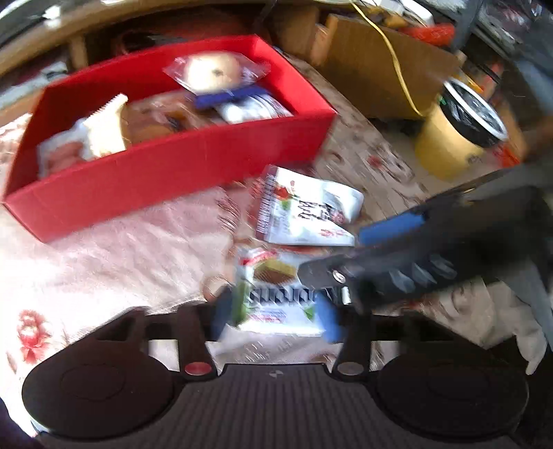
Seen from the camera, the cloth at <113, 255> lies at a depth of 17.8 centimetres.
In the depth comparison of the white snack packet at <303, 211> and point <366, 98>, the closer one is the white snack packet at <303, 211>.
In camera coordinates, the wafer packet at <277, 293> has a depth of 17.2 centimetres.
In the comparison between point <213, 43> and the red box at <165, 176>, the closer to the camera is the red box at <165, 176>.
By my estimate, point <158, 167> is 16.9 centimetres from the camera.
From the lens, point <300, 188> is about 21.8 centimetres away.
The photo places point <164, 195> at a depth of 19.9 centimetres.
